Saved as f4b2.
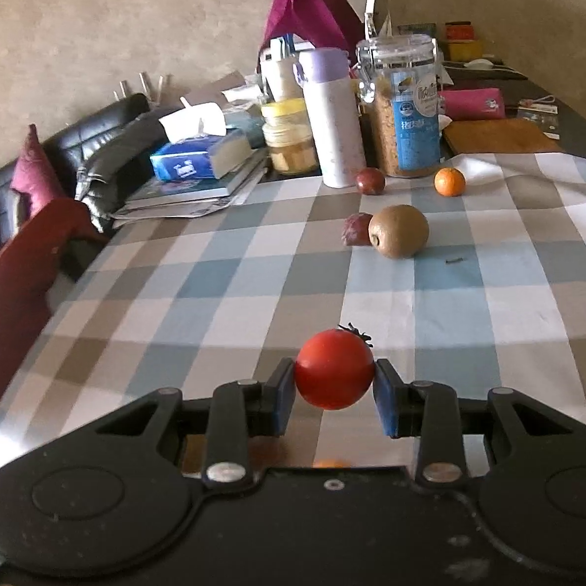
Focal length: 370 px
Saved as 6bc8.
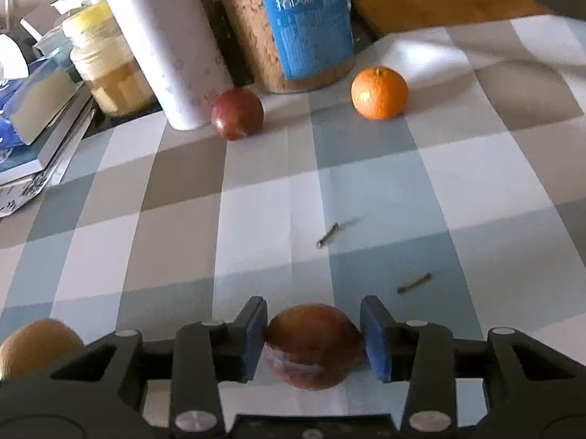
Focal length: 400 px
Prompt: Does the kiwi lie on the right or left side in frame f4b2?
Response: right

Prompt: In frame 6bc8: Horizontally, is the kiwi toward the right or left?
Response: left

